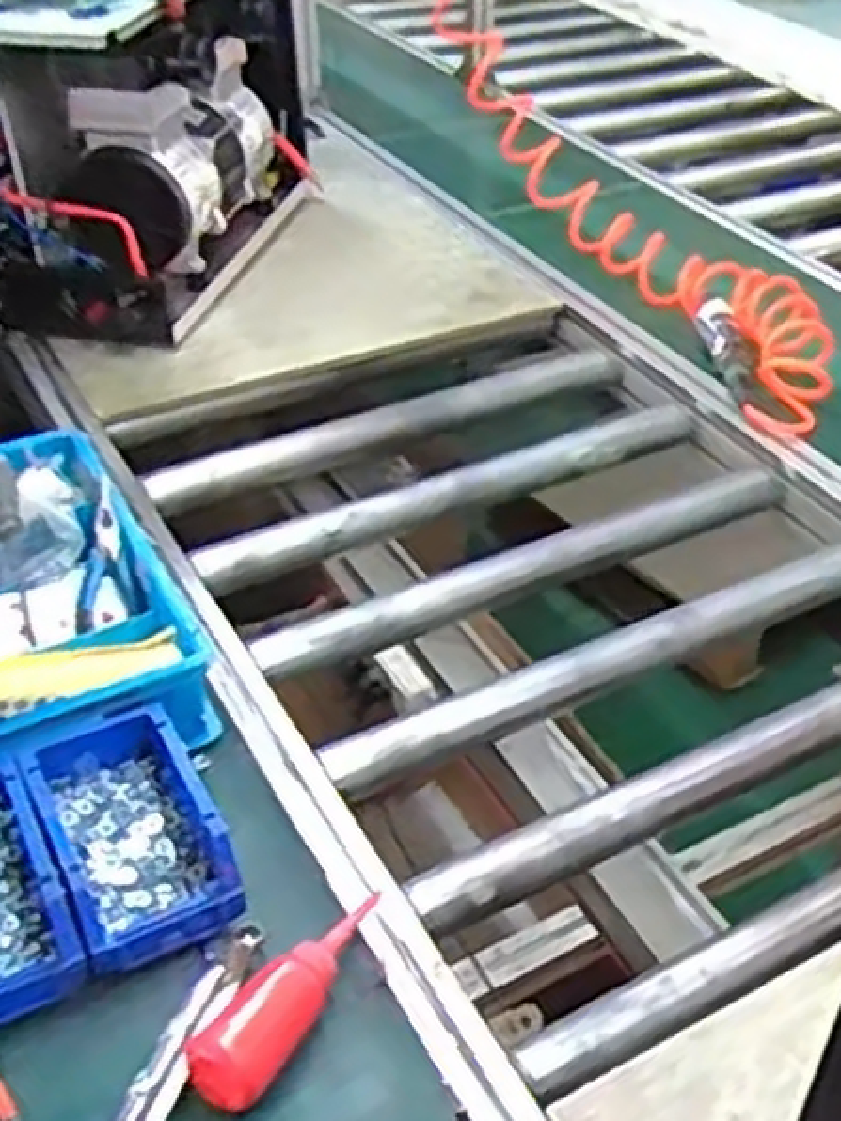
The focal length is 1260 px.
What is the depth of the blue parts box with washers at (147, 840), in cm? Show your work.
Endpoints: (94, 725), (178, 951)
Physical span ≈ 15.7 cm
Span in the image = √((178 − 94)² + (951 − 725)²) = 241 px
Depth = focal length × physical span ÷ span in the image = 1260 × 15.7 ÷ 241 = 82.1 cm
